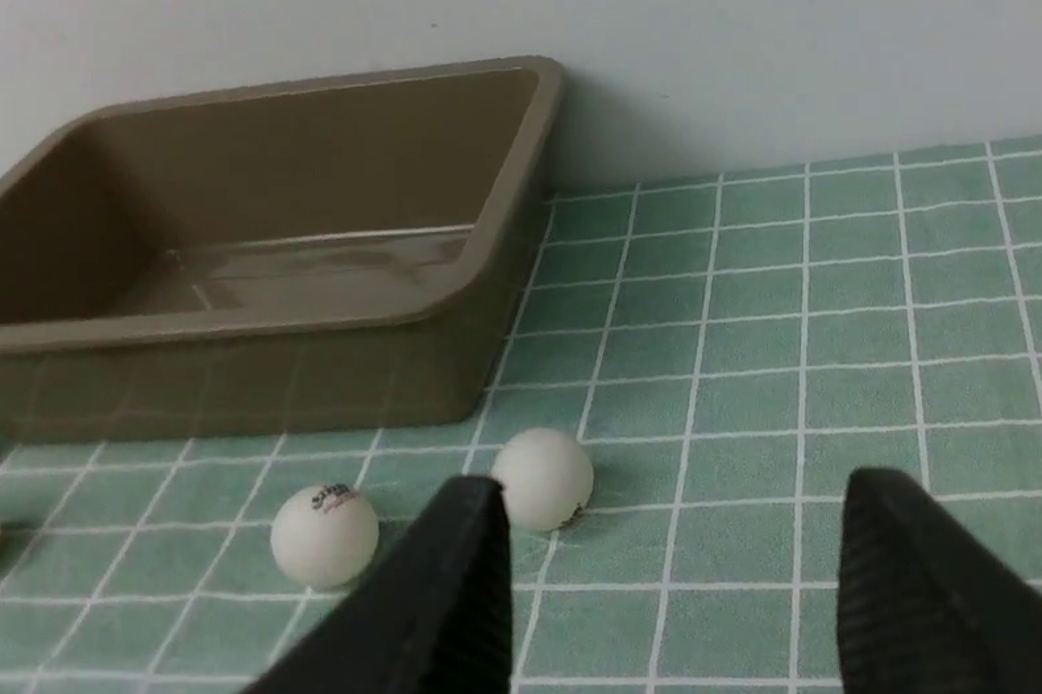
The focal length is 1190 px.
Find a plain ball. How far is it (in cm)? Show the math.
Location: (544, 472)
Opposite edges: (525, 430), (563, 524)
Size in pixels = sqrt((563 - 525)^2 + (524 - 430)^2) = 101 px
Actual size ≈ 3.9 cm
Depth = focal length * actual size / size in pixels = 1190 * 3.9 / 101 = 46.0 cm
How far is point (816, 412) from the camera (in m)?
0.498
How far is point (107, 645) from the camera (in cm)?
46.8
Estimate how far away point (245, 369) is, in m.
0.524
